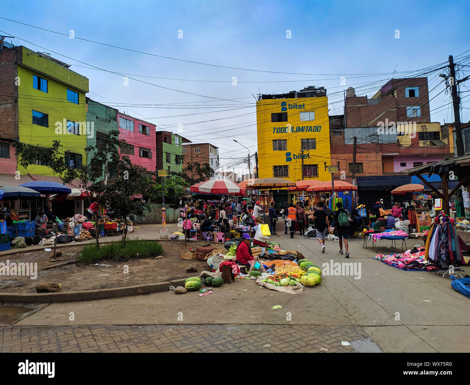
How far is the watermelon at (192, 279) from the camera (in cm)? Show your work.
Edges: (184, 280), (201, 280)
Physical size ≈ 39.3 cm
Size in the image = 201 - 184 = 17 px
Focal length ≈ 300 px
Depth = focal length · physical size / size in the image = 300 · 39.3 / 17 = 693.5 cm
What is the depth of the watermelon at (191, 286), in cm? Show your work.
Edges: (184, 285), (201, 285)
Physical size ≈ 38.4 cm
Size in the image = 201 - 184 = 17 px
Depth = focal length · physical size / size in the image = 300 · 38.4 / 17 = 677.6 cm
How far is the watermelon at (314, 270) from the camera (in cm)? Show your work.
Edges: (307, 269), (321, 272)
Physical size ≈ 37.2 cm
Size in the image = √((321 - 307)² + (272 - 269)²) = 14 px
Depth = focal length · physical size / size in the image = 300 · 37.2 / 14 = 797.1 cm
